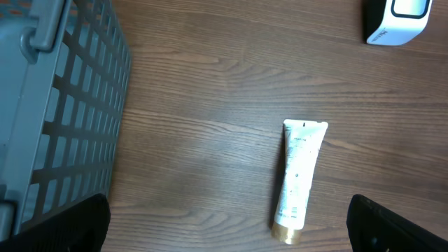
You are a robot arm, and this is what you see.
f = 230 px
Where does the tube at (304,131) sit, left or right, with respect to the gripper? Right
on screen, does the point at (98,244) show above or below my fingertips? Below
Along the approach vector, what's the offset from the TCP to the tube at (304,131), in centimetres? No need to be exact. 28 centimetres
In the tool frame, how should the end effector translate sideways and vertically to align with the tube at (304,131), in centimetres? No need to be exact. 14 centimetres to the right and 11 centimetres down
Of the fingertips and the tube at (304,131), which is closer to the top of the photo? The tube at (304,131)
